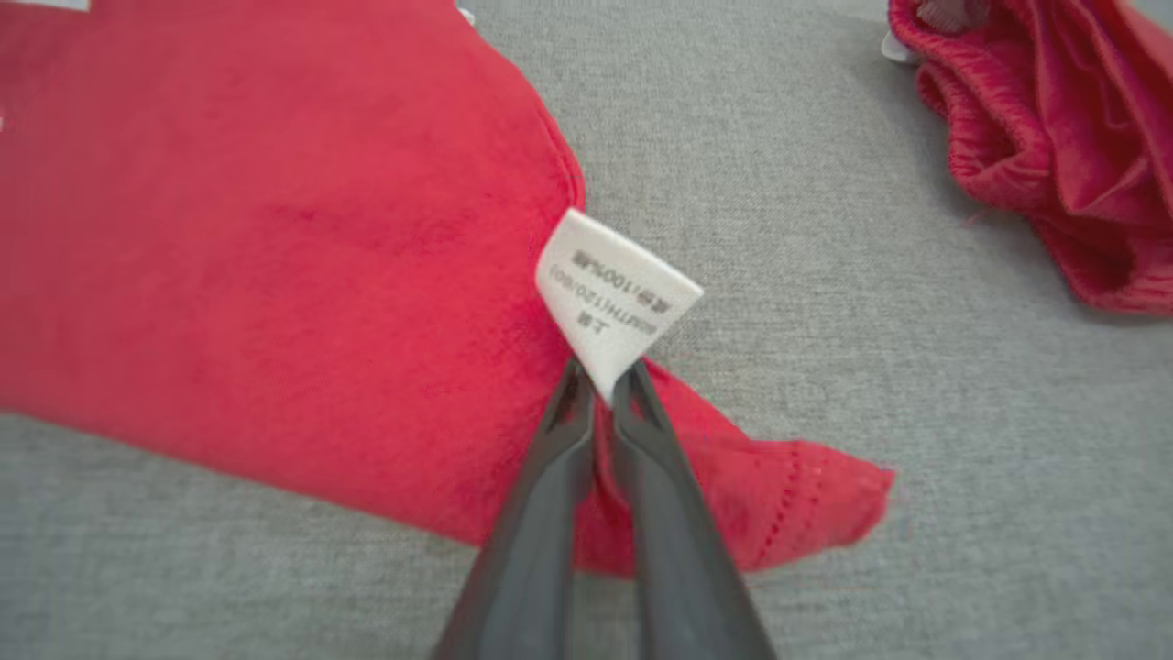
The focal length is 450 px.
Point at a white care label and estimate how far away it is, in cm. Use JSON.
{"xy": [614, 293], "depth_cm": 7.6}
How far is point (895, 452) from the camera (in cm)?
10.0
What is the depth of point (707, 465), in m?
0.086
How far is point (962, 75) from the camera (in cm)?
13.1
